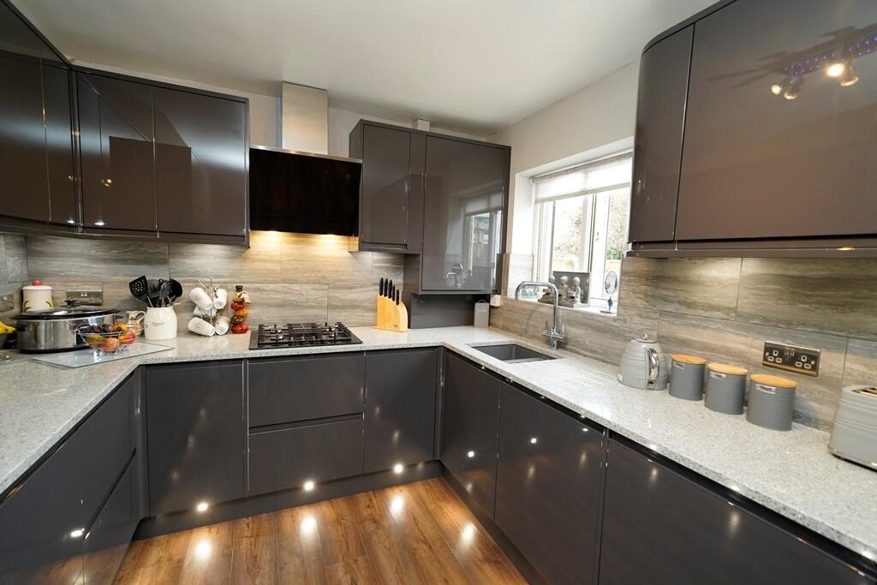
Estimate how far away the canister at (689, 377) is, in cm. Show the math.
Endpoints: (687, 355), (687, 400)
True size ~ 17.5 cm
Size in pixels = 400 - 355 = 45 px
Focal length ~ 370 px
Depth = focal length * true size / size in pixels = 370 * 17.5 / 45 = 143.9 cm
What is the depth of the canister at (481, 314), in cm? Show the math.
Endpoints: (482, 300), (481, 328)
True size ~ 20.7 cm
Size in pixels = sqrt((482 - 481)**2 + (328 - 300)**2) = 28 px
Depth = focal length * true size / size in pixels = 370 * 20.7 / 28 = 273.5 cm
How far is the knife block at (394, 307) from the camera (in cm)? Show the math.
Endpoints: (391, 280), (390, 330)
True size ~ 35.3 cm
Size in pixels = sqrt((391 - 390)**2 + (330 - 280)**2) = 50 px
Depth = focal length * true size / size in pixels = 370 * 35.3 / 50 = 261.2 cm
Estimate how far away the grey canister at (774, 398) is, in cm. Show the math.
Endpoints: (771, 374), (771, 430)
True size ~ 17.8 cm
Size in pixels = 430 - 374 = 56 px
Depth = focal length * true size / size in pixels = 370 * 17.8 / 56 = 117.6 cm
